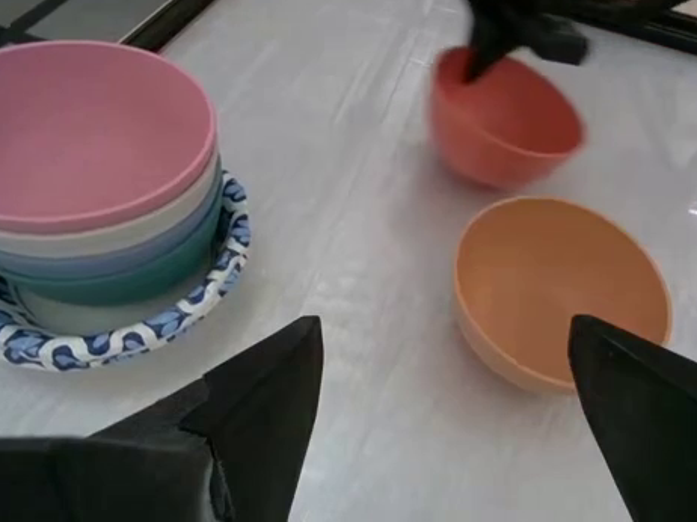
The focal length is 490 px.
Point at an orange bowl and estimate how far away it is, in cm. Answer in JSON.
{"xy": [506, 122], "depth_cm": 46.6}
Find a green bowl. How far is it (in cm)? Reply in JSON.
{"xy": [127, 287], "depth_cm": 29.8}
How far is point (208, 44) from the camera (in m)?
0.554
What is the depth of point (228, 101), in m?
0.503
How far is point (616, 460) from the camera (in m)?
0.088
